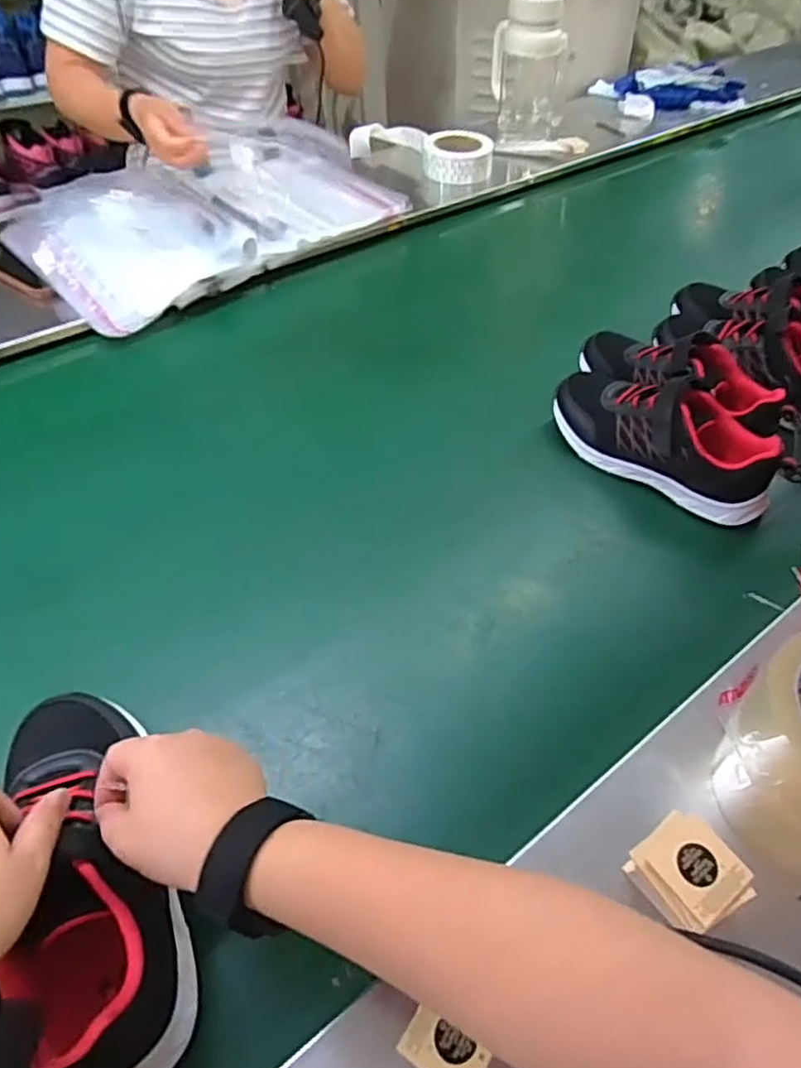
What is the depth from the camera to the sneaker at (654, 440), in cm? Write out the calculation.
Edge pixels: (560, 385), (771, 486)
Actual span across the view ≈ 22.8 cm
Apparent span = √((771 − 560)² + (486 − 385)²) = 234 px
Focal length ≈ 650 px
Depth = focal length × actual span ÷ apparent span = 650 × 22.8 ÷ 234 = 63.3 cm
